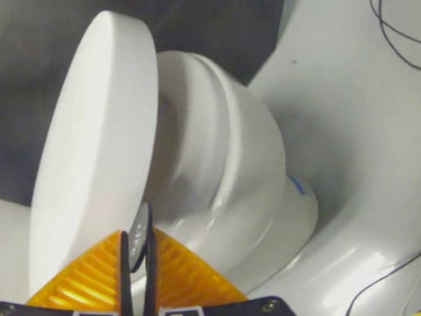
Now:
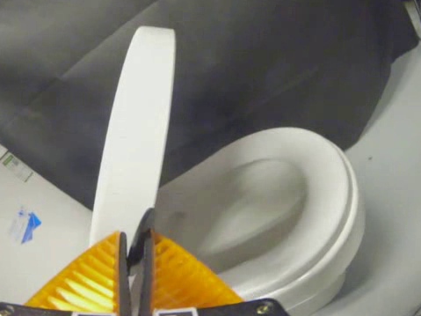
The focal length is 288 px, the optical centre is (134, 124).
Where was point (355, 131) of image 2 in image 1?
[269, 40]
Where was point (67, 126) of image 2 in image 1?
out of view
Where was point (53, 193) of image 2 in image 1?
out of view
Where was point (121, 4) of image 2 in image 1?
out of view
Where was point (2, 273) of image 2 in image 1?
out of view
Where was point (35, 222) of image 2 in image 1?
out of view
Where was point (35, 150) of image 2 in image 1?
out of view
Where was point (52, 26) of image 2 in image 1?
out of view
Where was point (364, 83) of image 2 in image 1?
out of view
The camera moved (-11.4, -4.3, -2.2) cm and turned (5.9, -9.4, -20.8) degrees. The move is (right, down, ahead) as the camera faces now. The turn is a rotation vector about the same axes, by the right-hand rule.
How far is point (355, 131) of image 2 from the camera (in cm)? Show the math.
Same point in image 1: (269, 40)
Lens distortion: too large to triangulate
Depth by eye ~ 65.9 cm
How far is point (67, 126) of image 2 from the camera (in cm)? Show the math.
Same point in image 1: out of view, so can't triangulate
Depth by eye ~ 77.8 cm
